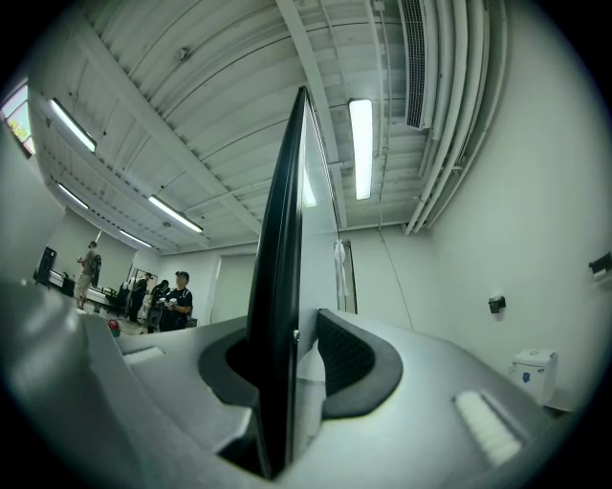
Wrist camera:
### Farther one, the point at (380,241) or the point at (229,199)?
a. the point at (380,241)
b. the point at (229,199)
a

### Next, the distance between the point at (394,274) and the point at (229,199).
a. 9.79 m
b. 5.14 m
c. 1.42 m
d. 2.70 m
d

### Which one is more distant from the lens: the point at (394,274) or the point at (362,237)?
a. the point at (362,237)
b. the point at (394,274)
a

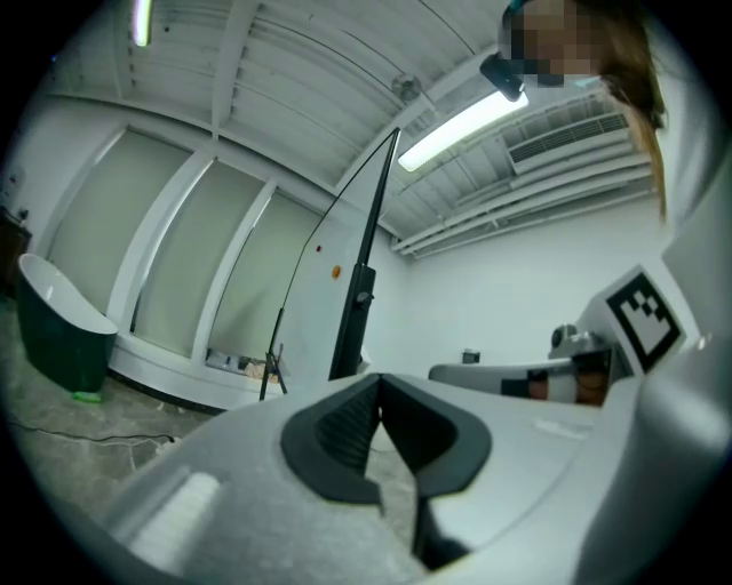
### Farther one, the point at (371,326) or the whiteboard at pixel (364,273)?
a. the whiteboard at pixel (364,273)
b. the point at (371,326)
b

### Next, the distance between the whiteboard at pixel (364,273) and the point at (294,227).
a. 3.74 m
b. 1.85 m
b

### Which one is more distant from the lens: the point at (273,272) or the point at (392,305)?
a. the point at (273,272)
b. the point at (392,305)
b

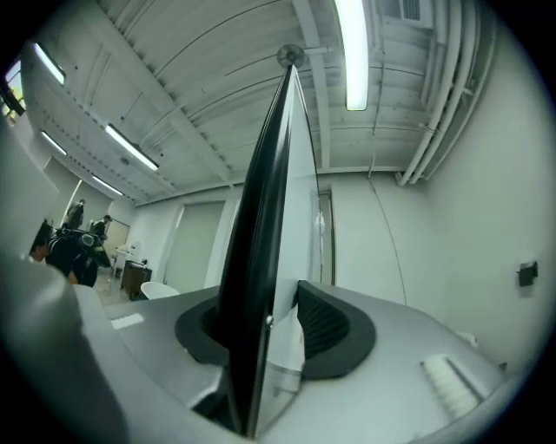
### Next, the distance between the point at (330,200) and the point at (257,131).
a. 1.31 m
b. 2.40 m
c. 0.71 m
a

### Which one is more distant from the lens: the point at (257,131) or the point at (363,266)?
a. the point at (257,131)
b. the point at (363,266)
a

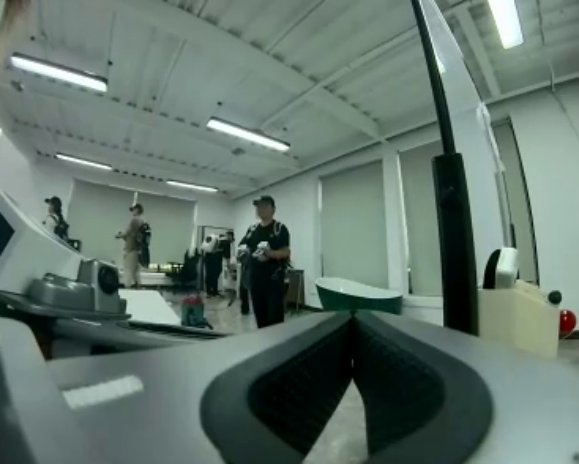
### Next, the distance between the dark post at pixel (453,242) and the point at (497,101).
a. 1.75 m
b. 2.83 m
b

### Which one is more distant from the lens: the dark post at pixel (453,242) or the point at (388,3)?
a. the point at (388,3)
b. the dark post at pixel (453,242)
a

